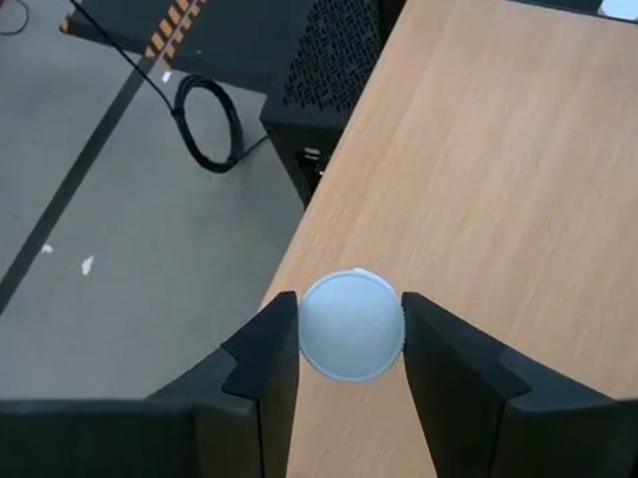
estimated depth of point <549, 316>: 0.160 meters
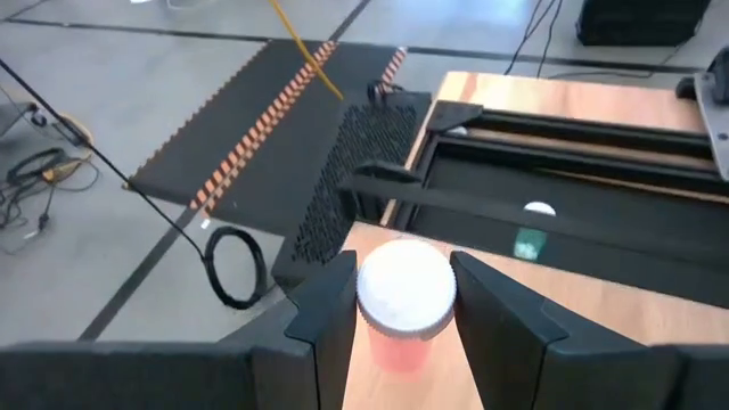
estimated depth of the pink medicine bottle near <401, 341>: 0.106 meters
